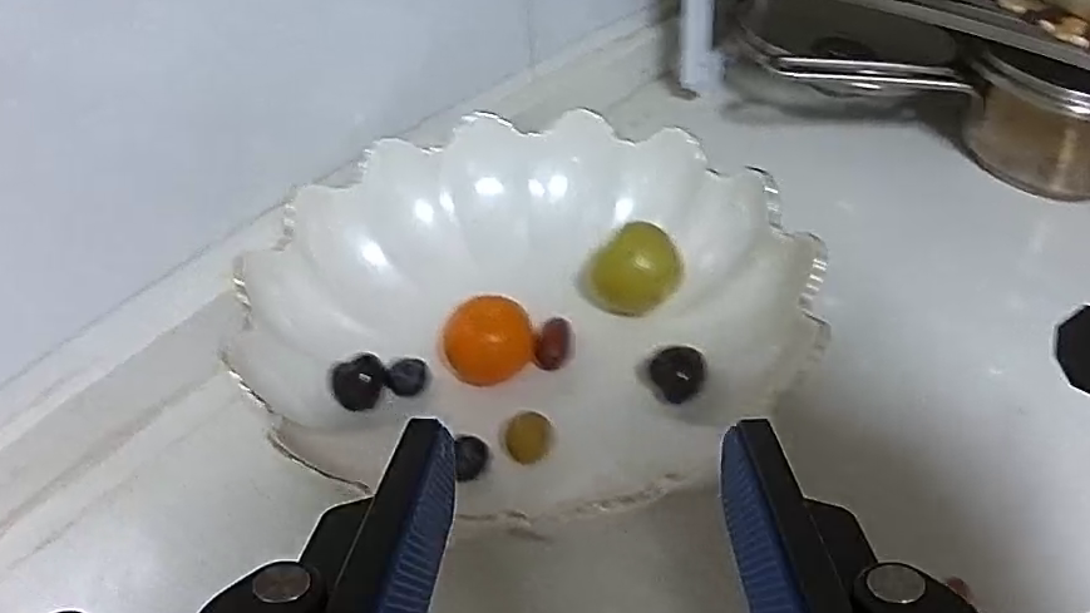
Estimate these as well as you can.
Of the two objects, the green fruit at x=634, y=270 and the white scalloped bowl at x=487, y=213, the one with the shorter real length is the green fruit.
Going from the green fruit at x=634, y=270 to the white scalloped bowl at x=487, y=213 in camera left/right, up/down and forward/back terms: 8.4 centimeters left, 3.1 centimeters up and 6.8 centimeters forward.
